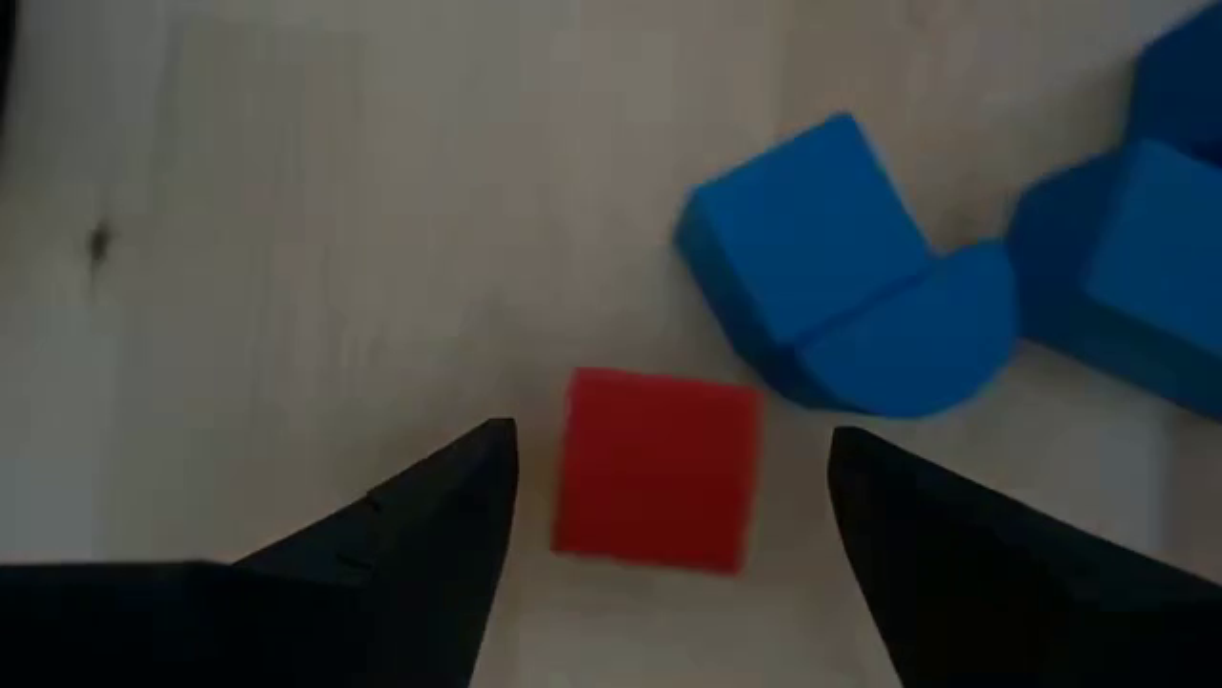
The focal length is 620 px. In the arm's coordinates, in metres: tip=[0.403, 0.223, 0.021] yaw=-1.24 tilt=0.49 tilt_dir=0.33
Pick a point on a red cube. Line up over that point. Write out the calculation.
Red cube: at (659, 471)
Going straight down, the gripper lands at: (675, 451)
Error right in the picture ~ -0.003 m
Error up in the picture ~ -0.003 m
Picture right, in the arm's axes = (cos(yaw), sin(yaw)) = (cos(-1.24), sin(-1.24)) = (0.325, -0.946)
Picture up, in the arm's axes = (-sin(yaw), cos(yaw)) = (0.946, 0.325)
Move = error right * picture right + error up * picture up = -0.003 * (0.325, -0.946) + (-0.003) * (0.946, 0.325) = (-0.004, 0.002) m
New position = tip + move = (0.403, 0.223) + (-0.004, 0.002) = (0.399, 0.225) m
Distance to move = sqrt((-0.004)**2 + 0.002**2) = 0.004 m
Lined up to begin with (within 0.02 m)? 0.004 < 0.02, so yes
